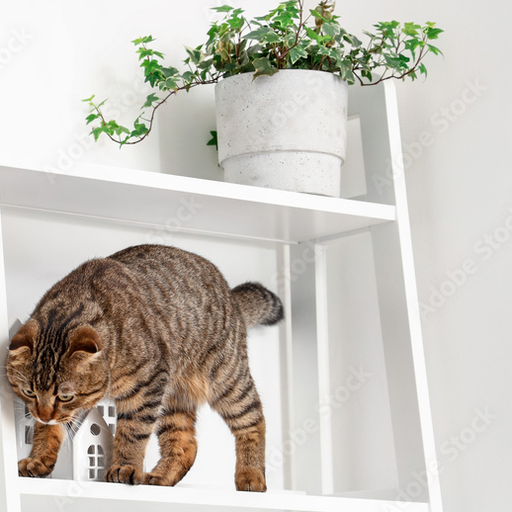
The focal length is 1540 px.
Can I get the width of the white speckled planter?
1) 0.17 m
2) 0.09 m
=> 1
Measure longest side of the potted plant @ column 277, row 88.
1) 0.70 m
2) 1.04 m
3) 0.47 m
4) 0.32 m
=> 3
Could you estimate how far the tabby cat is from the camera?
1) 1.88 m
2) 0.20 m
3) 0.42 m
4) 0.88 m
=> 1
